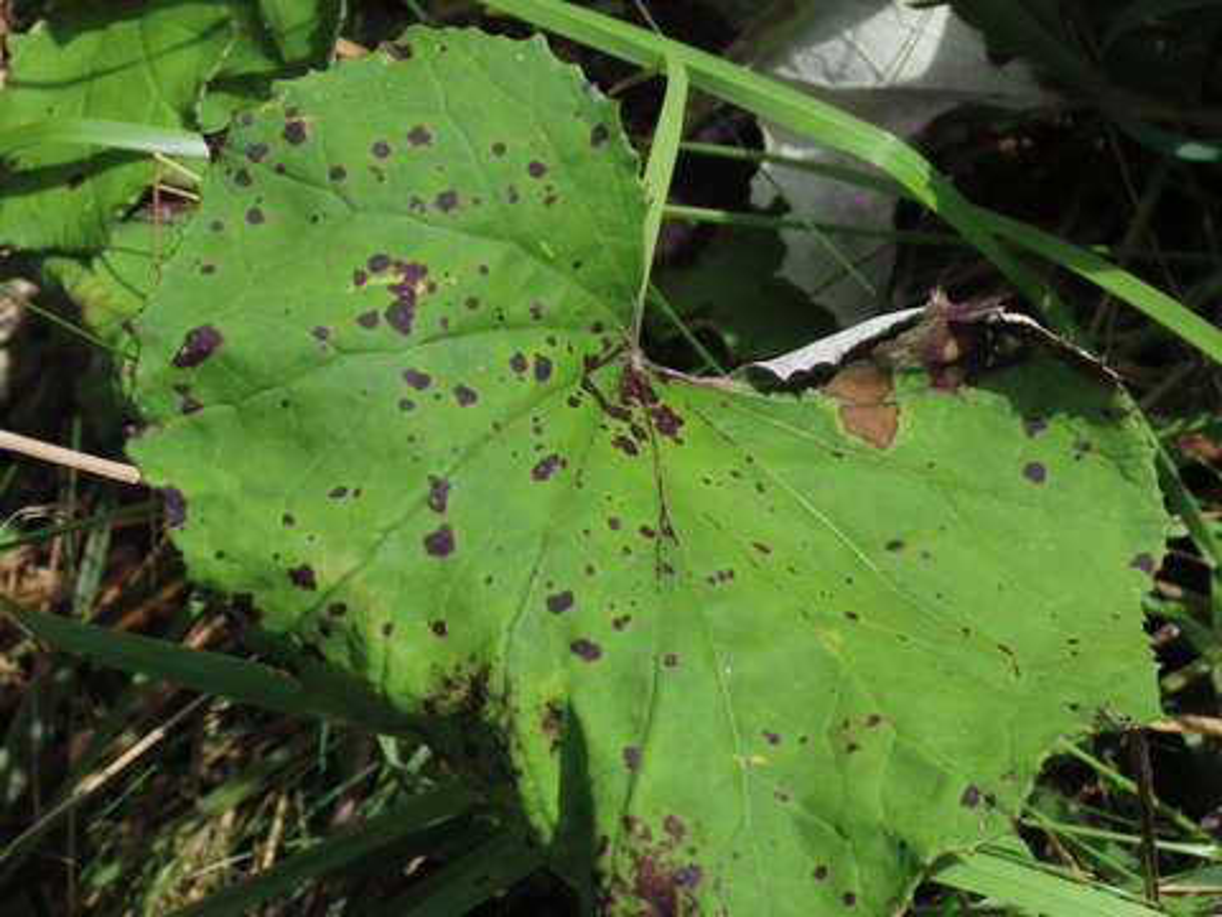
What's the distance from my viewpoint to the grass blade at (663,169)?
~11.0 inches
